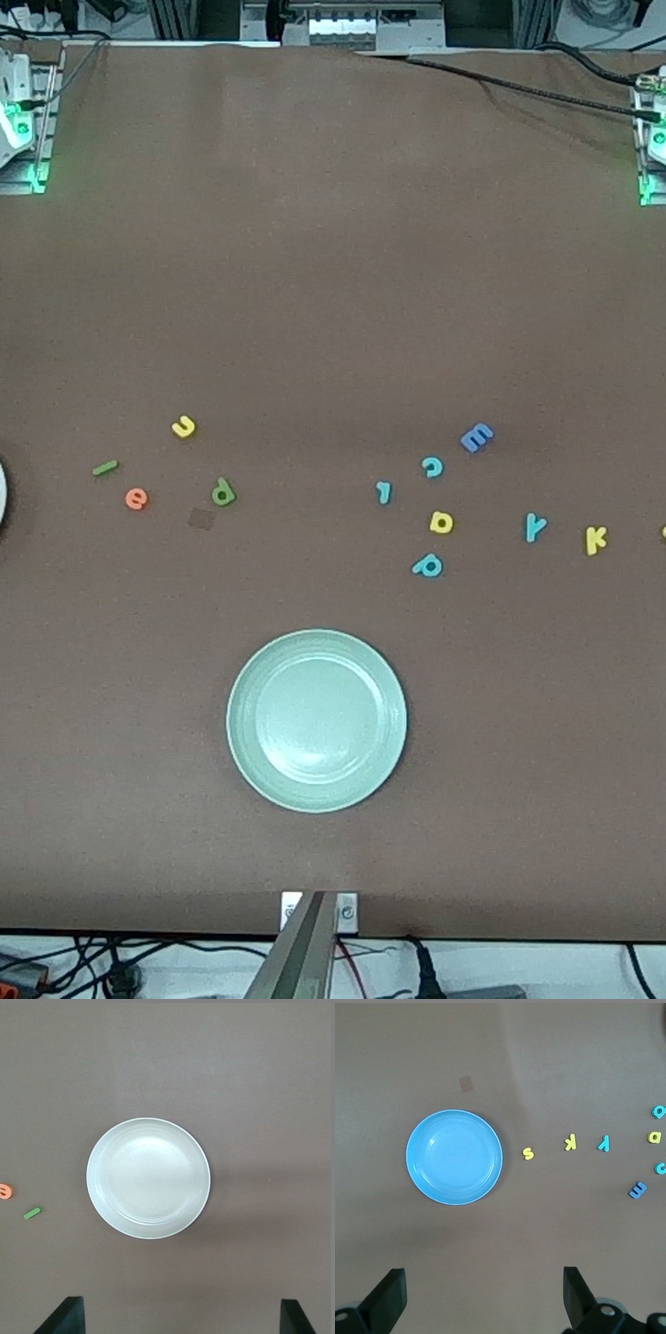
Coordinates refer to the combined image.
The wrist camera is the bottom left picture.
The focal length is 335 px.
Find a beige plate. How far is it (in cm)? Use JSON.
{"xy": [149, 1177], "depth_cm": 55.6}
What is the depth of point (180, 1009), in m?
0.505
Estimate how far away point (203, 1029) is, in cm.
51.1
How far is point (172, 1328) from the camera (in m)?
0.612
